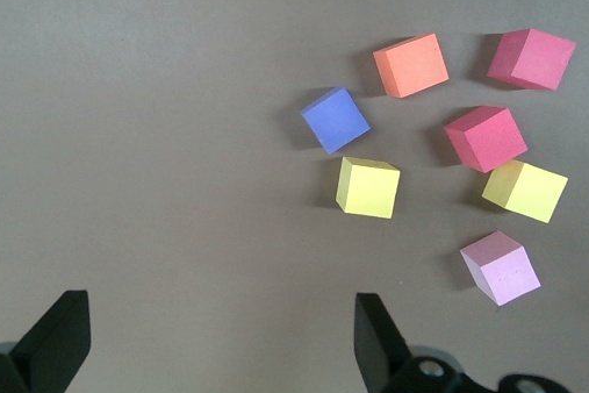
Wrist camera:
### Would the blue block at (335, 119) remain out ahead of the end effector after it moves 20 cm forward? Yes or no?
Yes

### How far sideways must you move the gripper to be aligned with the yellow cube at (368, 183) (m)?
0.158 m right

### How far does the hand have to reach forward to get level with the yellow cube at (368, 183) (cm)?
39.7 cm

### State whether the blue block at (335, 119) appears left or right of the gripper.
Right

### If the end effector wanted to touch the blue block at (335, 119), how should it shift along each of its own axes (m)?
0.113 m right, 0.063 m up and 0.393 m forward

